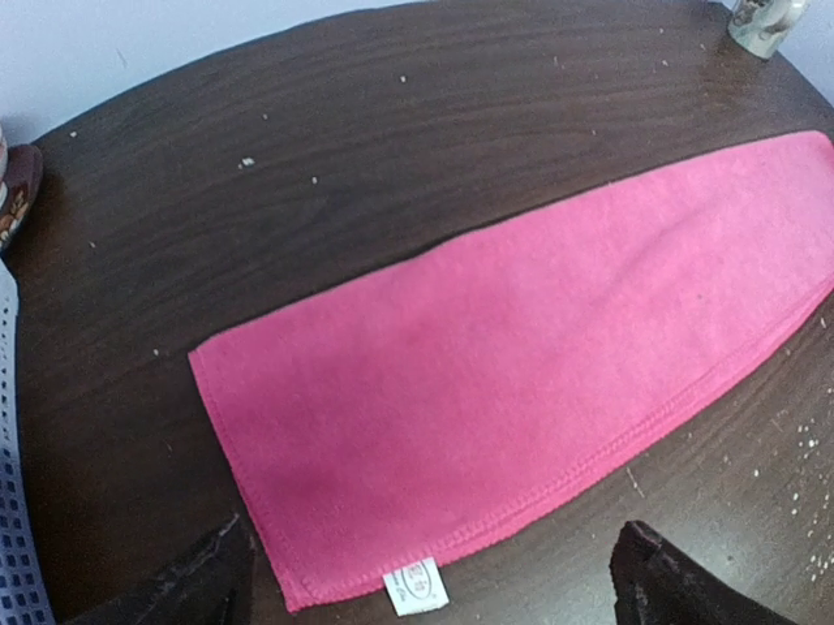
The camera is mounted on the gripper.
Would a straight-line move of 60 mm from the gripper's fingertips be too short to reach the pink towel located at [409, 413]? Write 1 for yes and 0 for no.
1
In the displayed image, does the pink towel located at [409, 413] lie down or up relative to the small white label?
up
Can you tell me whether moving the gripper 83 mm forward would leave its fingertips short of the small white label? Write 1 for yes and 0 for no.
0
